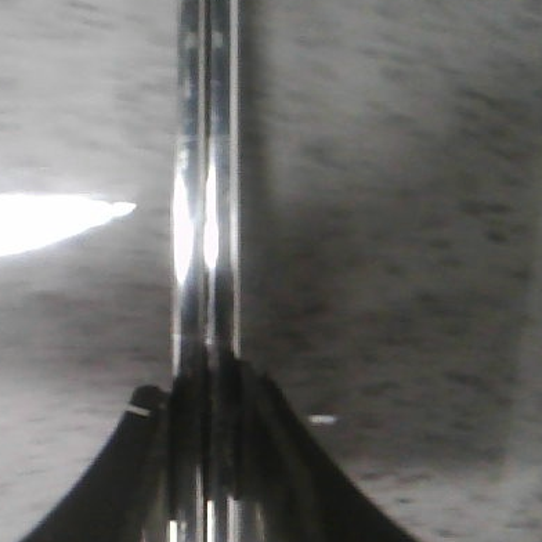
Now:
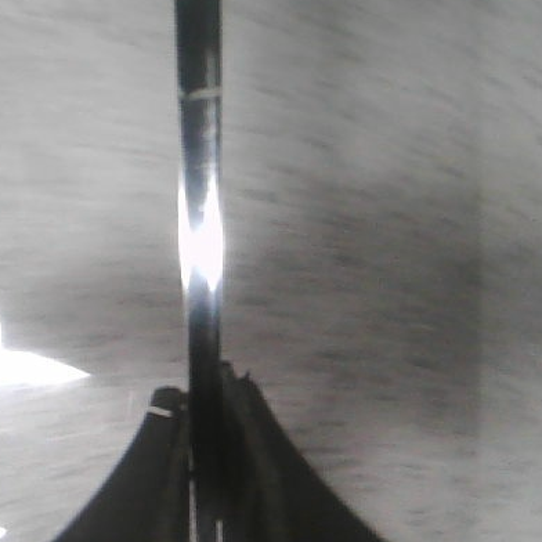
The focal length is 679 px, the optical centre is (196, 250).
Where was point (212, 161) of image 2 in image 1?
moved
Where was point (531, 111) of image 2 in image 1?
out of view
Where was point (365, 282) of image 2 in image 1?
out of view
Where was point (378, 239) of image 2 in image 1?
out of view
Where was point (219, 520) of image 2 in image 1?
on the gripper
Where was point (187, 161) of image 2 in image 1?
moved
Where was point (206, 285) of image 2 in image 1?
moved
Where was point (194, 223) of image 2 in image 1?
moved
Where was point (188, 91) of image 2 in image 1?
moved
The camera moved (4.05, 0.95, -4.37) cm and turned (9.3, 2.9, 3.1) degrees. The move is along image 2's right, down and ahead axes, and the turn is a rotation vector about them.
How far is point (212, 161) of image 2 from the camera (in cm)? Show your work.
Match in image 1: it moved, so can't triangulate
Estimated depth ≈ 8.3 cm
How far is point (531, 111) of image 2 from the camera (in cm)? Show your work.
Match in image 1: out of view, so can't triangulate
Estimated depth ≈ 17.4 cm
